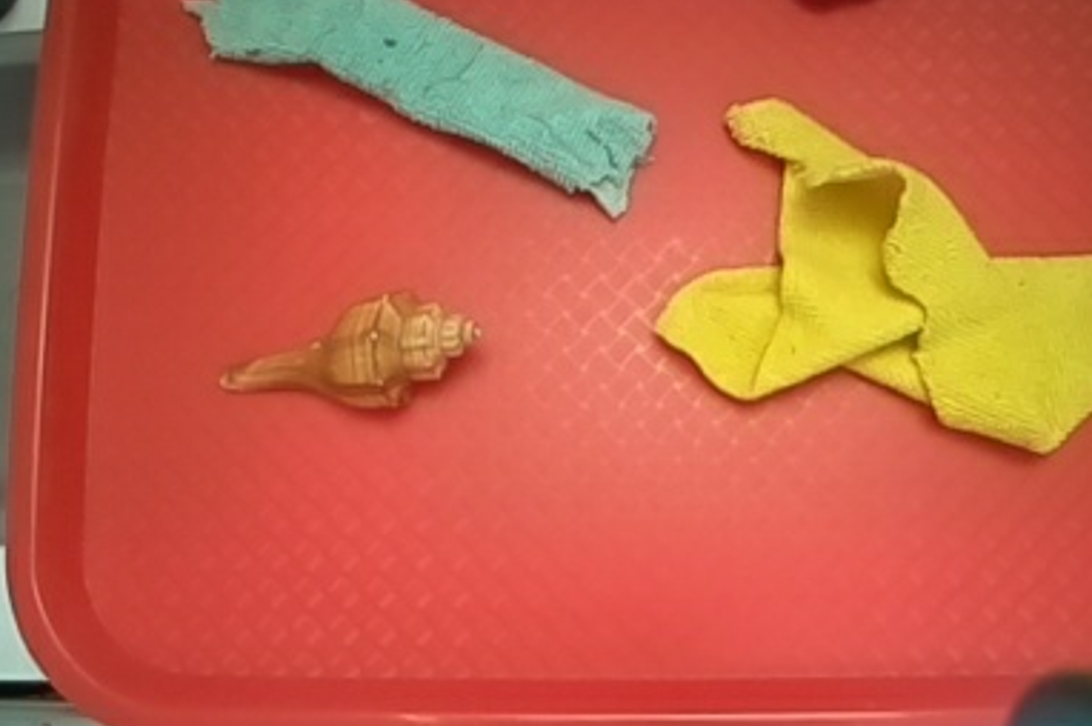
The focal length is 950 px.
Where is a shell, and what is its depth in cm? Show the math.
Location: (370, 355)
Endpoints: (333, 326), (375, 411)
Size in pixels = sqrt((375 - 333)^2 + (411 - 326)^2) = 95 px
Actual size: about 2.8 cm
Depth = focal length * actual size / size in pixels = 950 * 2.8 / 95 = 28.0 cm
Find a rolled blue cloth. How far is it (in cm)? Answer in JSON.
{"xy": [418, 64], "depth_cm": 30.0}
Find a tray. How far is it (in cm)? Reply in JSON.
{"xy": [644, 593], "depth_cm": 29.5}
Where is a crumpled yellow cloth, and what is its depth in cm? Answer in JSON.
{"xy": [933, 295], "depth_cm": 28.2}
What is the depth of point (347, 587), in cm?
29.4
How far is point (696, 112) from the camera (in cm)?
31.4
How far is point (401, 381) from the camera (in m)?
0.286
